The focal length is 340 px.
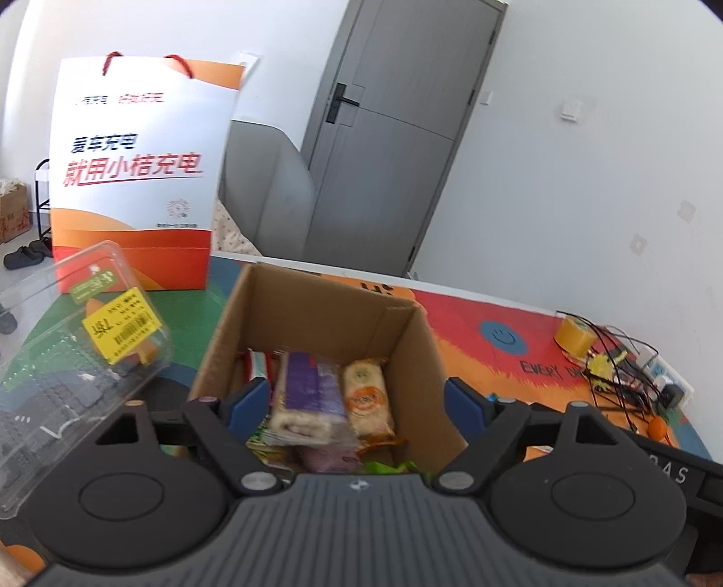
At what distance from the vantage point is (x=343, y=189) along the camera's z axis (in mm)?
1852

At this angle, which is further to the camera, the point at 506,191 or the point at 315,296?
the point at 506,191

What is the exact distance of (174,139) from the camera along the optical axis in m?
0.269

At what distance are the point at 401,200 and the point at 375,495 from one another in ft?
6.632

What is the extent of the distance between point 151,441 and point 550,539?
0.288ft

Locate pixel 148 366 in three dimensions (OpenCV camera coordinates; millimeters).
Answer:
(-172, 52, 235)

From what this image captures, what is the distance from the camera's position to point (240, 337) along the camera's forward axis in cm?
28.6

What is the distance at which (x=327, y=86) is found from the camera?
59.04 inches

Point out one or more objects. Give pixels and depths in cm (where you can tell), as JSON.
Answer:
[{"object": "white-and-orange paper bag", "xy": [135, 181], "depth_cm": 27.1}, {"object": "clear plastic clamshell", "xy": [77, 352]}, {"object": "purple-and-cream snack pack", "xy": [312, 398], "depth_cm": 22.2}, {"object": "tan biscuit pack", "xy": [366, 398], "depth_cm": 27.2}, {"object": "open cardboard box", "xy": [398, 343], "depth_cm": 31.4}]

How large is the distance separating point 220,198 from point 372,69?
1.270 m

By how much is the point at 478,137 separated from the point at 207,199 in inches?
67.34

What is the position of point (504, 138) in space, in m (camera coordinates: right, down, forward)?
(0.713, -0.799, 1.384)

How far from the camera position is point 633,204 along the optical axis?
737 mm

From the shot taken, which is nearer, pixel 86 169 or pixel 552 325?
pixel 86 169

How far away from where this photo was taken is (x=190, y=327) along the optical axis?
0.327m

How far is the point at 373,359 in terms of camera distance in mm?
321

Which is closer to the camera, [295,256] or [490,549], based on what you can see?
[490,549]

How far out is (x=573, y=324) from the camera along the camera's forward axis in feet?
1.767
